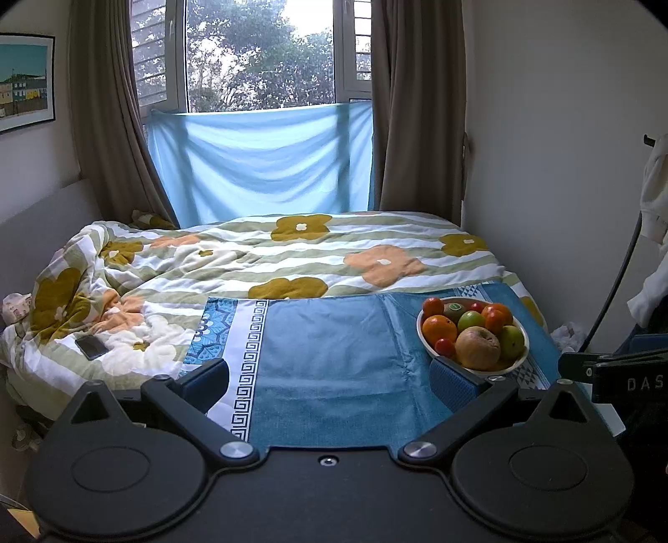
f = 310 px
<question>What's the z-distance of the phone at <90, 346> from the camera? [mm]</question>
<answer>Roughly 735 mm.</answer>
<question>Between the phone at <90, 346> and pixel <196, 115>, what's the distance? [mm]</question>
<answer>I get 1339 mm.</answer>
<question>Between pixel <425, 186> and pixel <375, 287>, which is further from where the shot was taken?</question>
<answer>That's pixel <425, 186>.</answer>
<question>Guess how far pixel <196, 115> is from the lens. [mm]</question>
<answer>1425 mm.</answer>
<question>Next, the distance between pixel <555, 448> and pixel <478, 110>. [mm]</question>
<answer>roughly 1684 mm</answer>
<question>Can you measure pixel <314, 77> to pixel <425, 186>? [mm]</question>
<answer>Around 879 mm.</answer>
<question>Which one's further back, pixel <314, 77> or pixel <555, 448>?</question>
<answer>Farther: pixel <314, 77></answer>
